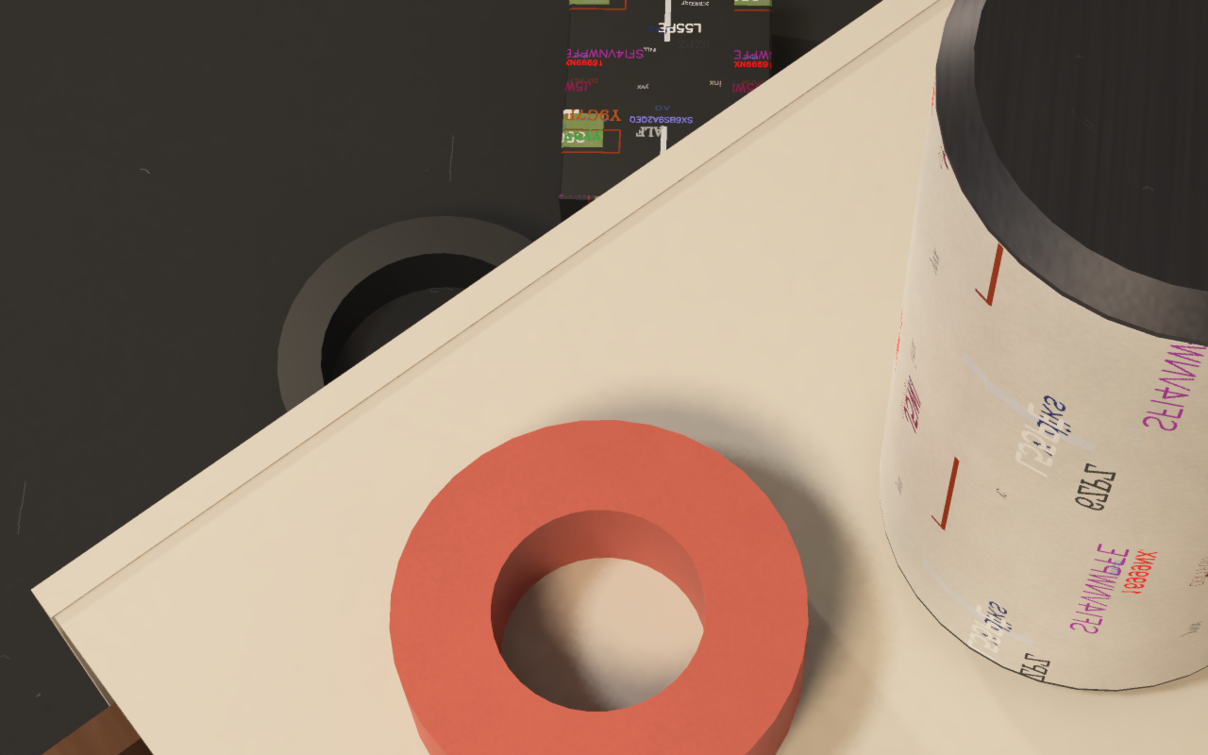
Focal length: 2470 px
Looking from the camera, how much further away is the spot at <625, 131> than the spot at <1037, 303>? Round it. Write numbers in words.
fifty-six centimetres

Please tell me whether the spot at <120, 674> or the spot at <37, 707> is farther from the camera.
the spot at <37, 707>

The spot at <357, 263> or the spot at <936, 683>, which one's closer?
the spot at <936, 683>

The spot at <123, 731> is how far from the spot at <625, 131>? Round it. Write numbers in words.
forty-six centimetres

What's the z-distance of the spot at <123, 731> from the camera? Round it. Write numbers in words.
forty-one centimetres

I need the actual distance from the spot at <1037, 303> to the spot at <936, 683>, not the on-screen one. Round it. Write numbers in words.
eleven centimetres

